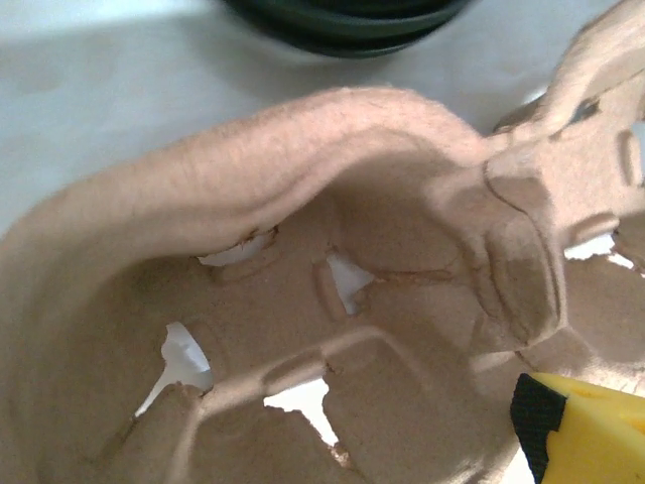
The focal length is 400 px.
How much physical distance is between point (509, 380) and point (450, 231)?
41 mm

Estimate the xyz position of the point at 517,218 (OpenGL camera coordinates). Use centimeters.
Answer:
(4.3, 0.6, -8.5)

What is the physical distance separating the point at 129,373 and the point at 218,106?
70 millimetres

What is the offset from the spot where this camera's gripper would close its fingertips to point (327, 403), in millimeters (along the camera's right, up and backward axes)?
(2, -7, -10)

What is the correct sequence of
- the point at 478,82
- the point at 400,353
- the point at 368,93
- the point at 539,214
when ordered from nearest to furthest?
1. the point at 368,93
2. the point at 539,214
3. the point at 400,353
4. the point at 478,82

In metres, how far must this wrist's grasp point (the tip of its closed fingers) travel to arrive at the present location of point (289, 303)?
0.024

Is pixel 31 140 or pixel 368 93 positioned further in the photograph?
pixel 31 140

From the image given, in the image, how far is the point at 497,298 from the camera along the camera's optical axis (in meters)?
0.094

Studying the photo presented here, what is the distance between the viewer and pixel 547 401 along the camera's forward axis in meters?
0.082

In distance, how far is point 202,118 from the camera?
106 millimetres

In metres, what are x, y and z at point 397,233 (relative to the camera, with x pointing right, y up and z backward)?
(0.020, 0.003, -0.098)

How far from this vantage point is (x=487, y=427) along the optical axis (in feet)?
0.313

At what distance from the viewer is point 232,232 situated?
0.066 m

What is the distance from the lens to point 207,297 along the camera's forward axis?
101 millimetres

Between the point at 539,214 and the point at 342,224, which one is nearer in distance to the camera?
the point at 539,214

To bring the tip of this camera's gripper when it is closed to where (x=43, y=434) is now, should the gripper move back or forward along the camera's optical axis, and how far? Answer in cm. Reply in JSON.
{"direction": "back", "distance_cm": 2.4}

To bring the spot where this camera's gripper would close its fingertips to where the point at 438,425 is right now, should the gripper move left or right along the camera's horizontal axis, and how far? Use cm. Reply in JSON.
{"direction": "right", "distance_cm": 2.9}

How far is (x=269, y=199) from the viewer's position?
0.210ft

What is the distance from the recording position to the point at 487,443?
9.4 centimetres

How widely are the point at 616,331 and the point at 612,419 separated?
0.048m

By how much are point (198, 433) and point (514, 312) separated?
0.081 meters

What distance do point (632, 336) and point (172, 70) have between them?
141 mm

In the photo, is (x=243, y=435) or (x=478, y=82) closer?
(x=243, y=435)

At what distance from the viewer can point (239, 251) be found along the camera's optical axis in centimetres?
10.2

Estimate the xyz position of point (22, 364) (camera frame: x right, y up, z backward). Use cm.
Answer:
(-4.6, -1.9, -6.1)

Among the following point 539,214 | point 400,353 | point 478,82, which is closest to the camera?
point 539,214

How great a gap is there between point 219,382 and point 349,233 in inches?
2.04
